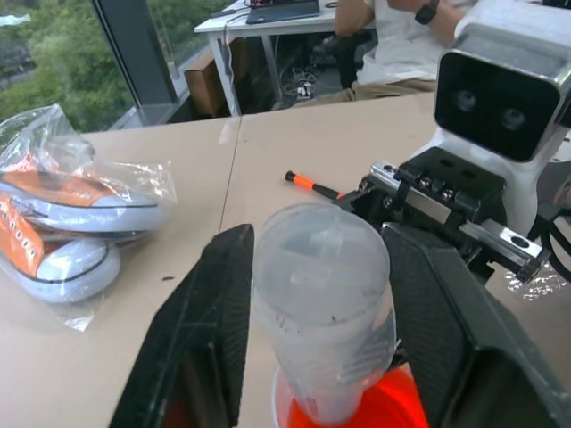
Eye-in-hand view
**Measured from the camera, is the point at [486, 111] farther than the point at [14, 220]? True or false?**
false

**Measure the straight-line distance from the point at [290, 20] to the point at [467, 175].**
1308mm

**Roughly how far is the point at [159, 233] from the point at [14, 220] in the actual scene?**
145mm

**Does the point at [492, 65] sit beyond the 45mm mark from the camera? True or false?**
true

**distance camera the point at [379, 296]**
96mm

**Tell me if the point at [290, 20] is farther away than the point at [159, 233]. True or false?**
true

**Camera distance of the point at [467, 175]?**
140mm

